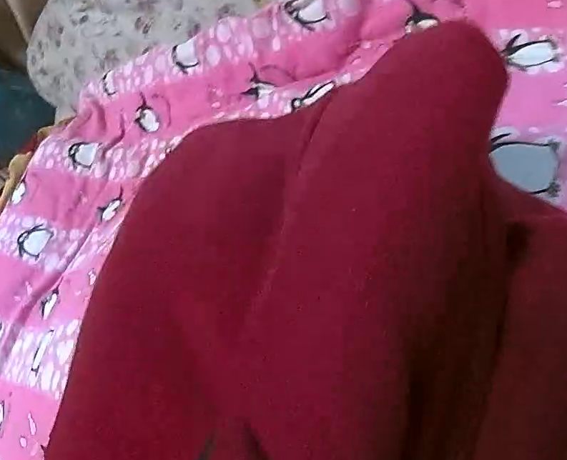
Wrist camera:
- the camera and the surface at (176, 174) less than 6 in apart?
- no
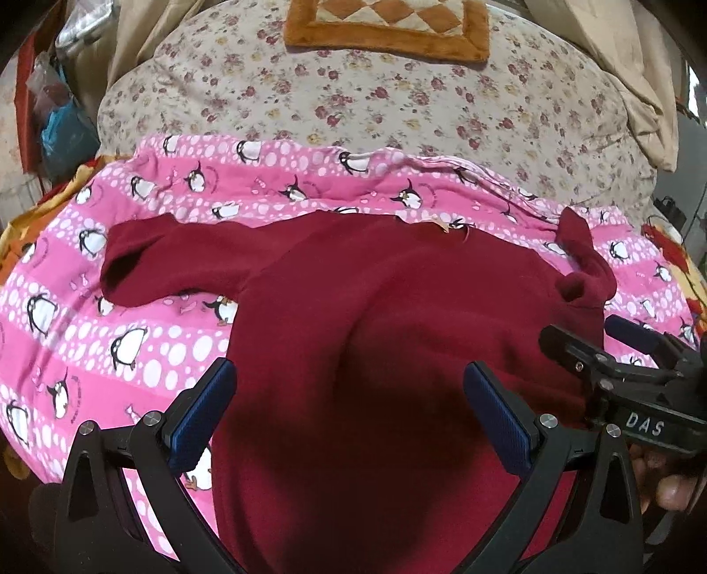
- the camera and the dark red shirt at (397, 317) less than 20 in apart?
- yes
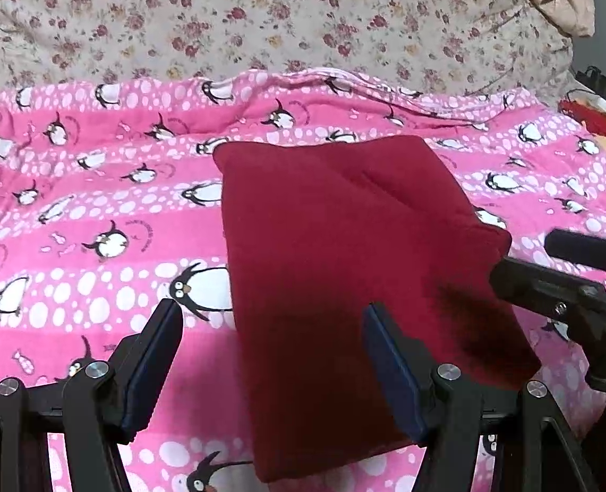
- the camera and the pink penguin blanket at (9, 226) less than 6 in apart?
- no
